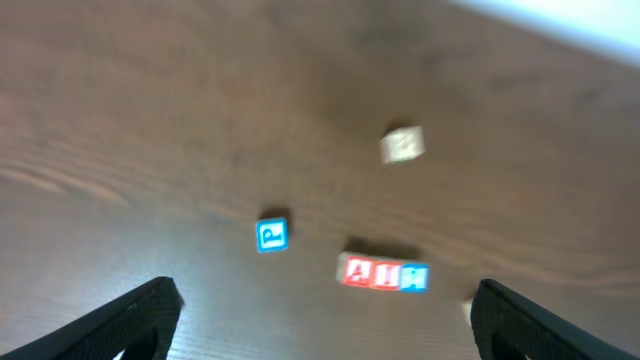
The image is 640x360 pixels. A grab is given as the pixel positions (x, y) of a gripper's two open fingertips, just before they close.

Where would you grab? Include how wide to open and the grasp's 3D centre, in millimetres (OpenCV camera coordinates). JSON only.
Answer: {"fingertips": [[388, 123], [402, 172]], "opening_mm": 62, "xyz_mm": [88, -40, 393]}

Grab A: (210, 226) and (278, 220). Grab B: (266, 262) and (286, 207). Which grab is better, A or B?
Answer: B

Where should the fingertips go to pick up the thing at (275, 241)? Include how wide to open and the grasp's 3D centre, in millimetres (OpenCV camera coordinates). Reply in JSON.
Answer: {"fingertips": [[247, 234], [294, 231]], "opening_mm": 51, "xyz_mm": [-56, 57, 356]}

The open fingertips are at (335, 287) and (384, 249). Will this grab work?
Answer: No

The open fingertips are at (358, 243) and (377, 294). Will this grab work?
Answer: Yes

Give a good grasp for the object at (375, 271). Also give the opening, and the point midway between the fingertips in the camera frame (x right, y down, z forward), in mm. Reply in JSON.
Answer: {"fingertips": [[375, 293], [381, 246]], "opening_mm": 54, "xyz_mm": [64, 104, 377]}

